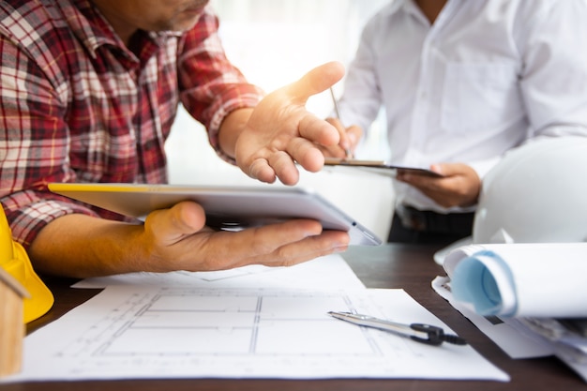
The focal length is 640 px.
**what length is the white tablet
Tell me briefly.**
close to 27.5 cm

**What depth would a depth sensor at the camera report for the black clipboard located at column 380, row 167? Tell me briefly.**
About 77.2 cm from the camera.

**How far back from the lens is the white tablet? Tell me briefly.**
Estimated at 52.7 cm.

